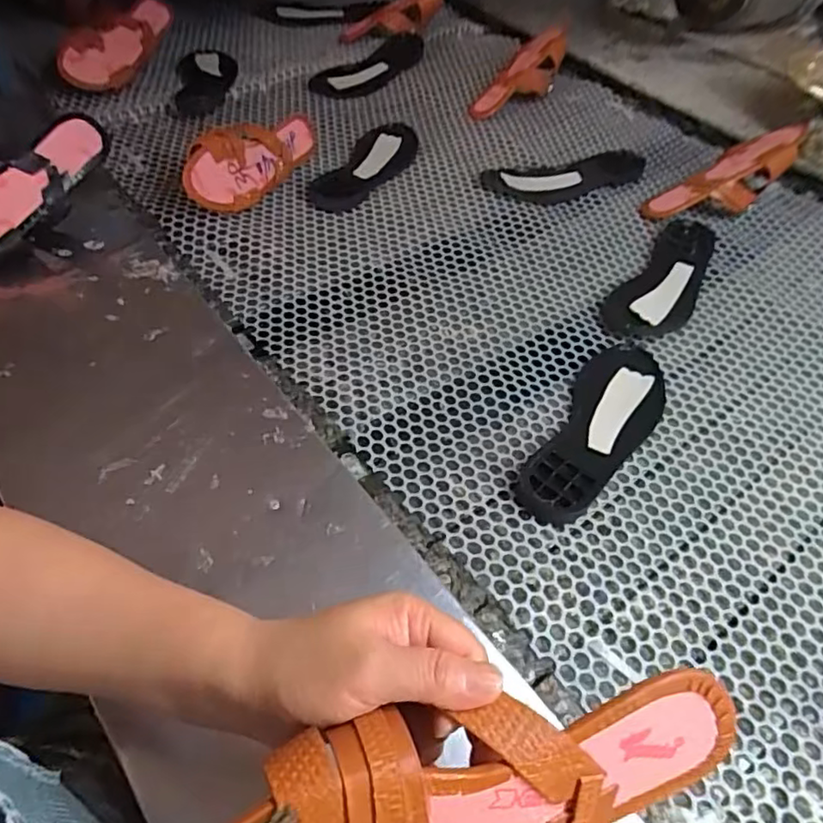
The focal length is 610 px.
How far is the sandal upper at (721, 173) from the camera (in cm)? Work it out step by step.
Opposite edges: (654, 220), (806, 124)
Real span ~ 25.0 cm
Span in the image = sqrt((806 - 654)**2 + (220 - 124)**2) = 180 px
Depth = focal length * real span / span in the image = 610 * 25.0 / 180 = 84.7 cm
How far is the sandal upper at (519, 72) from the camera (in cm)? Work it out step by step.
Opposite edges: (561, 26), (478, 120)
Real span ~ 20.5 cm
Span in the image = sqrt((561 - 478)**2 + (120 - 26)**2) = 125 px
Depth = focal length * real span / span in the image = 610 * 20.5 / 125 = 100.0 cm
